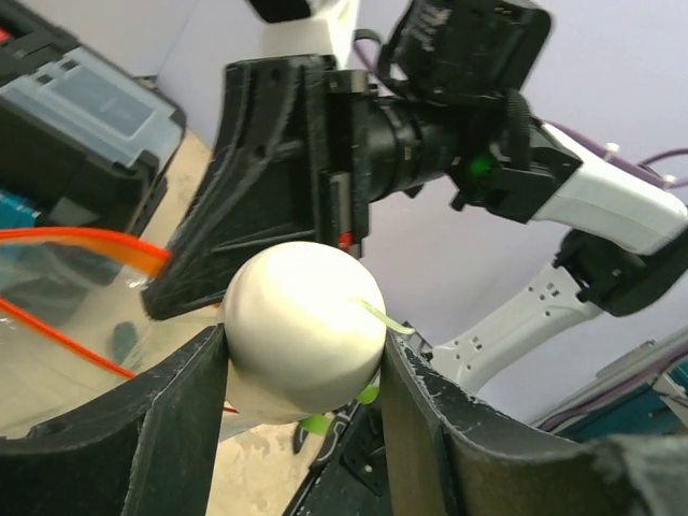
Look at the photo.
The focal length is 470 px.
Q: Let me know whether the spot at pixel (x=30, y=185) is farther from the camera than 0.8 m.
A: No
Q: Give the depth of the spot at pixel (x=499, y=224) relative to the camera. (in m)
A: 0.811 m
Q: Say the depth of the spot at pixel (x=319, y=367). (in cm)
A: 12.1 cm
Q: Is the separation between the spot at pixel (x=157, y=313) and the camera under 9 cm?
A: No
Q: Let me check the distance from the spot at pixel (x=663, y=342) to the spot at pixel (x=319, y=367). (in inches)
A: 32.9 in
